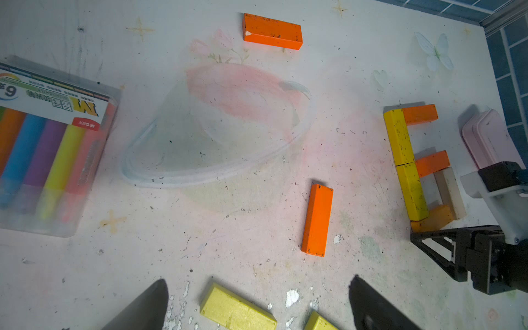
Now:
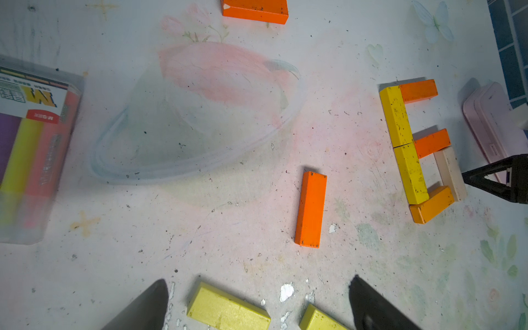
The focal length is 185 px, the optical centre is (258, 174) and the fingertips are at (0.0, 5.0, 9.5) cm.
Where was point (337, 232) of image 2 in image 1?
[341, 243]
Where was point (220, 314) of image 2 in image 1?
[230, 314]
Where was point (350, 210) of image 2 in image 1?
[354, 222]
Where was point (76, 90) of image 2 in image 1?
[114, 102]
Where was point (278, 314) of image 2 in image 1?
[284, 319]
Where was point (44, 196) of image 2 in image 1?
[80, 195]
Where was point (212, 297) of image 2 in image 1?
[224, 297]
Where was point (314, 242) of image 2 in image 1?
[319, 251]
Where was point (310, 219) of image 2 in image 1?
[316, 229]
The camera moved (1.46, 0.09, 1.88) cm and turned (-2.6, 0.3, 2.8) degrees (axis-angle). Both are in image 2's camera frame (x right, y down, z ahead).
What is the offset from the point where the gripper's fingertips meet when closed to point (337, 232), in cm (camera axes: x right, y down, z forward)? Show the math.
Match in image 1: (341, 243)
Lens distortion: small
Corrected for the turn = (341, 243) rotated by (2.6, -0.3, -2.8) degrees = (342, 229)
Disparity in x = 342 − 337 = 5 px, too small to triangulate
Depth by eye ≈ 25.8 cm
Right of the camera ≈ 10.9 cm
Down from the camera ≈ 7.5 cm
Offset = (right, down, depth) − fingertips = (10.9, 7.5, 25.8) − (0.0, 5.0, 9.5) = (10.9, 2.5, 16.3) cm
Would closing now pinch that exact spot? no
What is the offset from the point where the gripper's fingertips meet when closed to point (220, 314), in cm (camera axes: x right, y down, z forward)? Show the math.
Match in image 1: (230, 314)
Lens distortion: small
Corrected for the turn = (230, 314) rotated by (2.6, -0.3, -2.8) degrees = (236, 302)
Disparity in x = 236 − 220 = 16 px
Pixels from centre = 236 − 258 = -22 px
Depth = (focal length × move right − pixels from centre × move ahead) / disparity = (185 × 1.46 − (-22) × 1.88) / 16 = (270.1 − (-41.36)) / 16 = 311.46 / 16 = 19.5 cm
Right of the camera ≈ -4.0 cm
Down from the camera ≈ 13.8 cm
Offset = (right, down, depth) − fingertips = (-4.0, 13.8, 19.5) − (0.0, 5.0, 9.5) = (-4.0, 8.8, 10.0) cm
Would closing now pinch that exact spot? no
